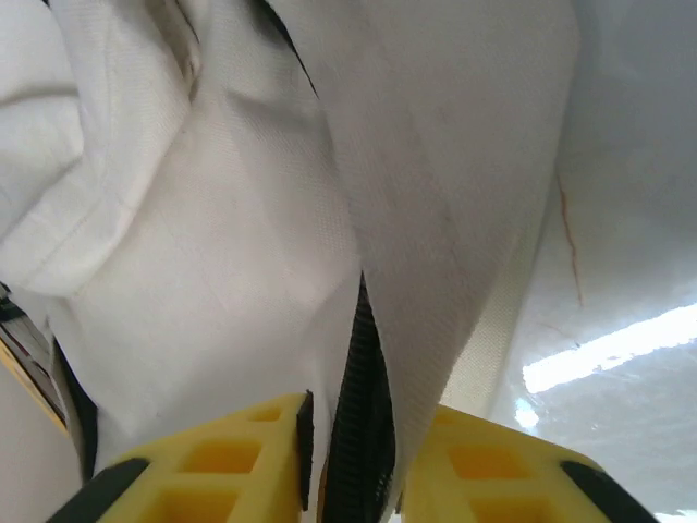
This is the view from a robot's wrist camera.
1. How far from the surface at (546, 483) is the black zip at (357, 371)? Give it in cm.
3.4 centimeters
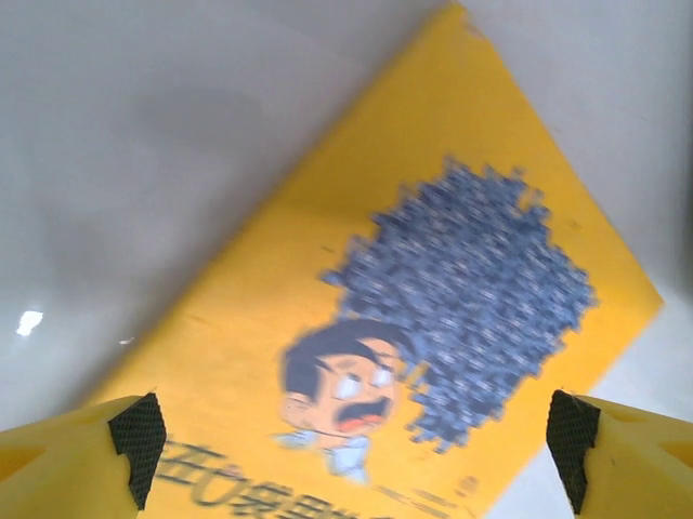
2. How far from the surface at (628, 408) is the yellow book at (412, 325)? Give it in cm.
6.9 centimeters
